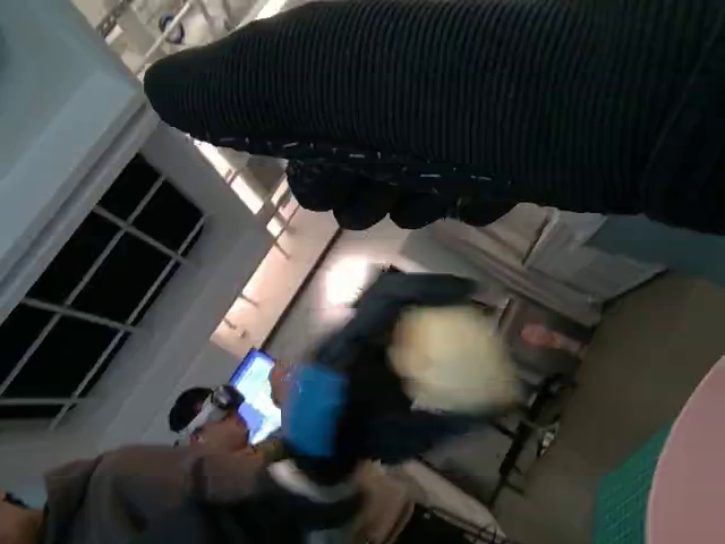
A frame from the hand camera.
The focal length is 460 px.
Where along the depth axis is the point at (454, 356), counting from the camera? In mm, please. No need to be exact. Just the number.
=> 198
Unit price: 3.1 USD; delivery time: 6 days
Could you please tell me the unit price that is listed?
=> The listed unit price is 3.1 USD.
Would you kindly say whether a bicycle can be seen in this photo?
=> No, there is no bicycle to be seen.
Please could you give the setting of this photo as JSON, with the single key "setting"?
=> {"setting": "indoor room"}
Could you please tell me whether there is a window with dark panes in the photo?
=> Yes, there is.
